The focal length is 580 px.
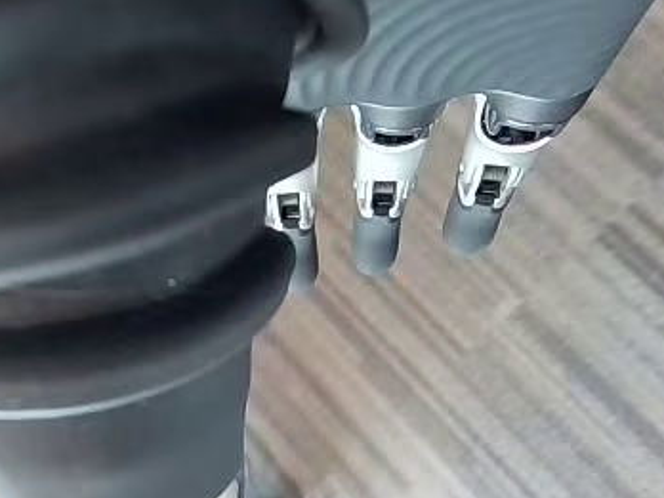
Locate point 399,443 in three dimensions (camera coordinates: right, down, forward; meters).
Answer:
(0.103, 0.298, 0.856)

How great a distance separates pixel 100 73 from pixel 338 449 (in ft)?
3.099

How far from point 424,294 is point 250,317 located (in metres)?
0.710

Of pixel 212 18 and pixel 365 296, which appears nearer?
pixel 212 18

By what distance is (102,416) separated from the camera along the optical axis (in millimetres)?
61

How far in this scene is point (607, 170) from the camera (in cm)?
59.4

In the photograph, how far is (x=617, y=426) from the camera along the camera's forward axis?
2.171 ft

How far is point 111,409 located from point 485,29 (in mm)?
66

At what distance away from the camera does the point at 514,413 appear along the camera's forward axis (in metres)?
0.735

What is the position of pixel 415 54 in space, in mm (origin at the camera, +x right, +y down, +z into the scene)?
(11, -26, 82)

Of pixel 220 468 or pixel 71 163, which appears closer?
pixel 71 163

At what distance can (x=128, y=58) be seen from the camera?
48mm

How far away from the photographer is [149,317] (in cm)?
6.0

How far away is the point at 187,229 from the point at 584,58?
6.7cm

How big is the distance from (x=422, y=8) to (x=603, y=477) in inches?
29.91

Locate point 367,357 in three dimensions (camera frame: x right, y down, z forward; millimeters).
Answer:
(52, 163, 849)

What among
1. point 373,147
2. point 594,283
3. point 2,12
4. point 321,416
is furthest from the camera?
point 321,416

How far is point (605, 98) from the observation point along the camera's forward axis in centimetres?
57.9

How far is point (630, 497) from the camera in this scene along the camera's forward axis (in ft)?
2.224

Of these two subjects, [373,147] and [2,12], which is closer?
[2,12]

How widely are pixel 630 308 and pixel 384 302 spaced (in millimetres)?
307

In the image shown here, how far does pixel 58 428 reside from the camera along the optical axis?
61mm

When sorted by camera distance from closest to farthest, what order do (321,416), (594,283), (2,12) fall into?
(2,12) < (594,283) < (321,416)
